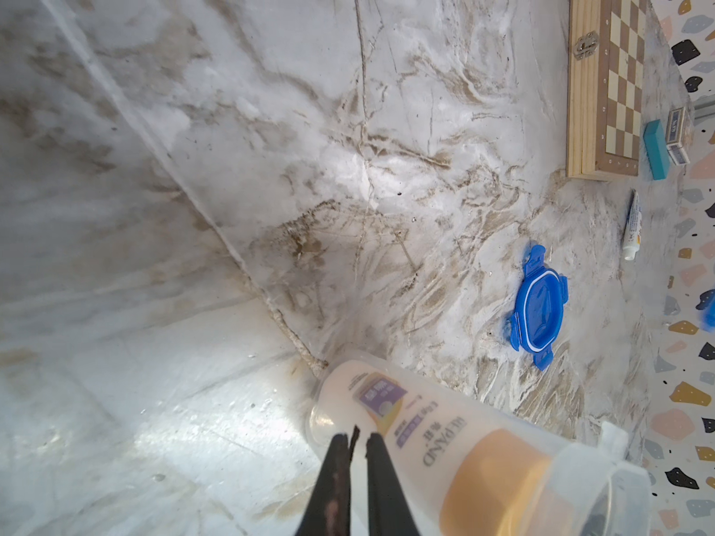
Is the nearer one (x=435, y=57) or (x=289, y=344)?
(x=289, y=344)

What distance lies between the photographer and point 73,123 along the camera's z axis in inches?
4.82

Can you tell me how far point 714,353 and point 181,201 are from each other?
2.894 ft

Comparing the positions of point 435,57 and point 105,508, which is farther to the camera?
point 435,57

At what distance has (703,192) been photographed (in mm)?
616

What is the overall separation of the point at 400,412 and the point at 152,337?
0.381 ft

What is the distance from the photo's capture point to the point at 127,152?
5.17 inches

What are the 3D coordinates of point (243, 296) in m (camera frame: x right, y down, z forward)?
(-0.060, 0.015, 0.159)

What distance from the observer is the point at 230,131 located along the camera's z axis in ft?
0.50

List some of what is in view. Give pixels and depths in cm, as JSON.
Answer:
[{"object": "white-blue tube", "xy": [633, 223], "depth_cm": 43.7}]

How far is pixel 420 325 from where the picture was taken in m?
0.23

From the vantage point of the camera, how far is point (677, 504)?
1.815ft

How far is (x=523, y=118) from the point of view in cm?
28.8

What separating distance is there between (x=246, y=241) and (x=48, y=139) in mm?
80

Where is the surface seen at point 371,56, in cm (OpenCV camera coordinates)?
(0.9, -12.5, 19.5)

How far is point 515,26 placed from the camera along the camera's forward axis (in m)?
0.27

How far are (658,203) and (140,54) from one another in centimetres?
73.9

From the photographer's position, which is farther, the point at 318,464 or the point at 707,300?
the point at 707,300
